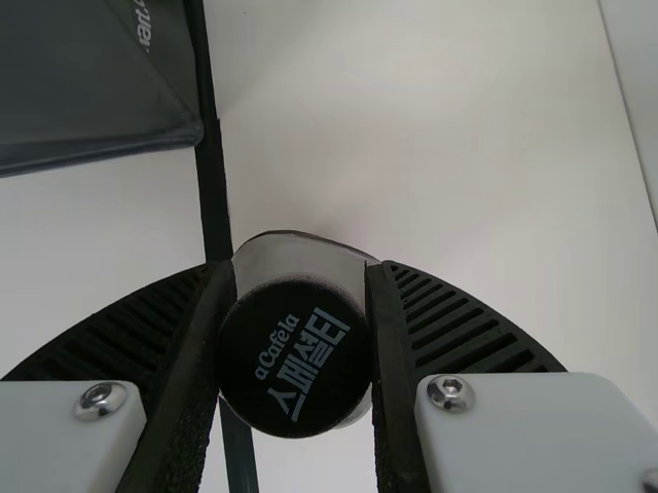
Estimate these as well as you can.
Between point column 589, row 125 and point column 33, row 91, the nearer to the camera turns out to be point column 33, row 91.
Going straight from point column 589, row 125 to point column 155, row 109 covers 30.3 centimetres.
The segment joining point column 224, row 203 and point column 407, row 391 has a length of 23.1 centimetres.
Between point column 407, row 391 and point column 239, row 395, the one that comes first in depth is point column 407, row 391.
Point column 208, row 180 and point column 33, row 91 sit about 10.8 centimetres from each other.
The camera is separated from point column 208, row 180 by 28.0 centimetres.
